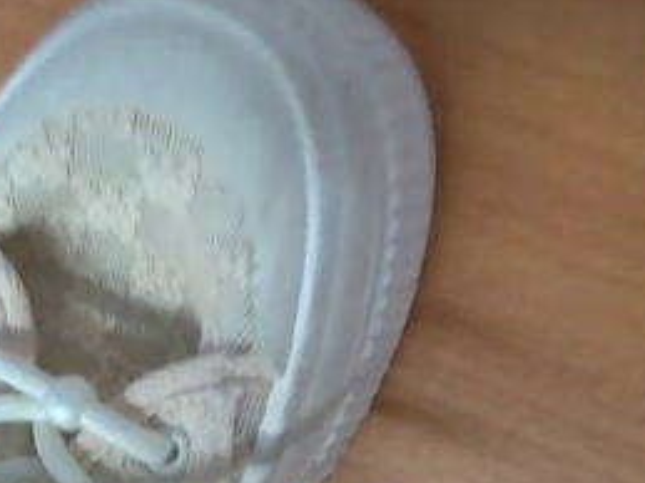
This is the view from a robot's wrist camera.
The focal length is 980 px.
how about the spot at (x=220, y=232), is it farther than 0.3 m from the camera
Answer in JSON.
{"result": false}
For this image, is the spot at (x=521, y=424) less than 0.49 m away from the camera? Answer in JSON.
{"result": true}
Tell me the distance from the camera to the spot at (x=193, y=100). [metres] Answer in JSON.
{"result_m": 0.169}
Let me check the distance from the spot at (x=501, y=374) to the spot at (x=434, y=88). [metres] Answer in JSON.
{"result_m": 0.062}
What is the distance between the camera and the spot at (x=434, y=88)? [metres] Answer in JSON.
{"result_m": 0.207}
